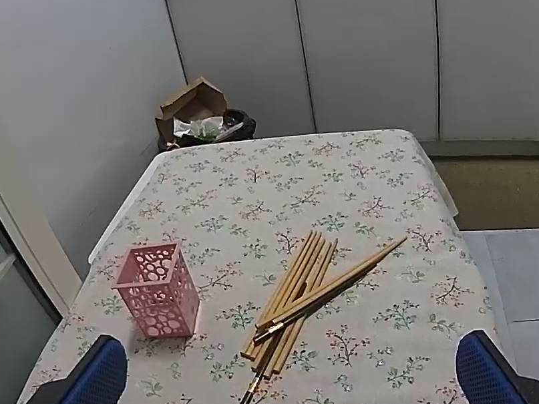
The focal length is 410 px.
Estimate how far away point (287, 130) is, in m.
1.33
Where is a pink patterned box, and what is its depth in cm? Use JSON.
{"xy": [159, 294], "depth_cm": 46.4}
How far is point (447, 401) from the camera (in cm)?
37.5
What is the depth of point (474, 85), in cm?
112.3
